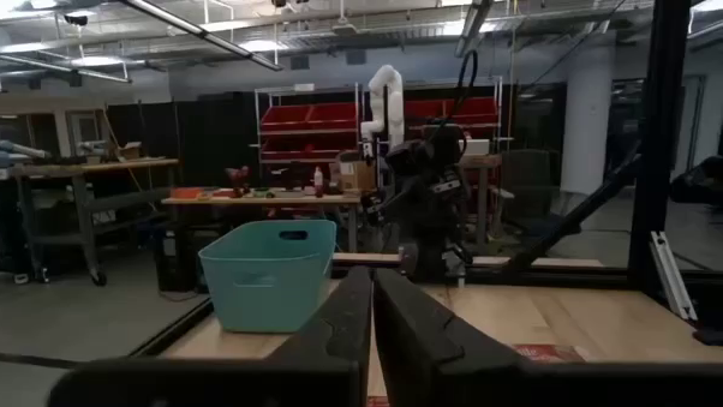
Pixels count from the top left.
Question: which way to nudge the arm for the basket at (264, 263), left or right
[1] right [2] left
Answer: 2

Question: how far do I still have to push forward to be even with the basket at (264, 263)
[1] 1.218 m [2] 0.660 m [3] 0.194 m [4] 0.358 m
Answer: 4

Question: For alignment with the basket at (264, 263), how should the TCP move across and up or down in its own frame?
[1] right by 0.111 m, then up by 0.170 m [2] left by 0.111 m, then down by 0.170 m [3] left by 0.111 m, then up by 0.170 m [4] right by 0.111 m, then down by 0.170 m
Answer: 2

